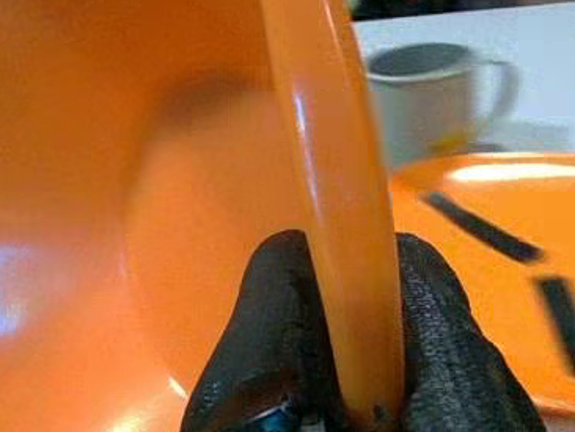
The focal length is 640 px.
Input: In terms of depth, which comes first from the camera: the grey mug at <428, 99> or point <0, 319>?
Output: Point <0, 319>.
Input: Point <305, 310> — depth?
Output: ~66 mm.
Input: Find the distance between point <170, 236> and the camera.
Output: ~173 mm.
